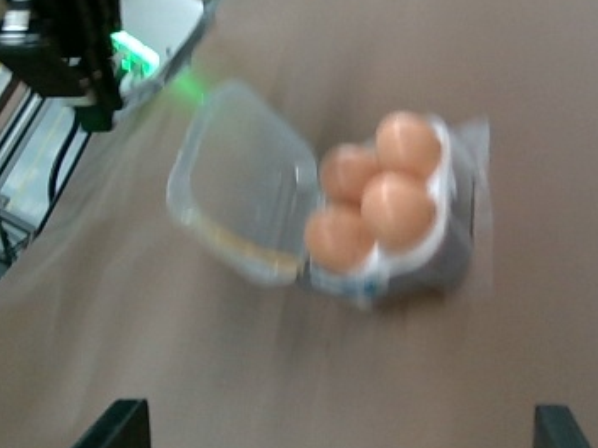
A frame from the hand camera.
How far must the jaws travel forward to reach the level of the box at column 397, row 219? 20.4 cm
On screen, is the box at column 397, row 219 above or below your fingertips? Above
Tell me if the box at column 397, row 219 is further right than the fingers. Yes
